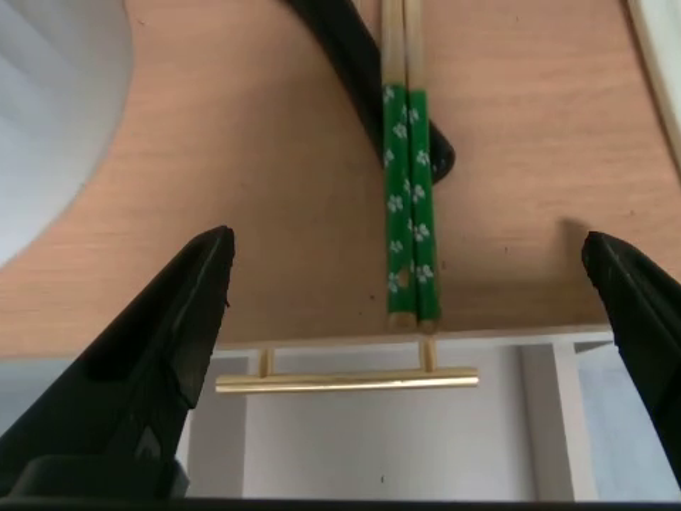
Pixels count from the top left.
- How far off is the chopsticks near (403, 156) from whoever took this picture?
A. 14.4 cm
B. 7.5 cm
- A. 14.4 cm
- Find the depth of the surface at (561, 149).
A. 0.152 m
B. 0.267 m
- A. 0.152 m
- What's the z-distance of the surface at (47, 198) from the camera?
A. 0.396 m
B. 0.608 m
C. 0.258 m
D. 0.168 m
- D. 0.168 m
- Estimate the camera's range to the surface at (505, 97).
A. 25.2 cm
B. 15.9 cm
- B. 15.9 cm
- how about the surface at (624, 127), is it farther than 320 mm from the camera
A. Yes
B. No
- B. No
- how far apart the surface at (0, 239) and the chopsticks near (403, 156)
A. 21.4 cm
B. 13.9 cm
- B. 13.9 cm
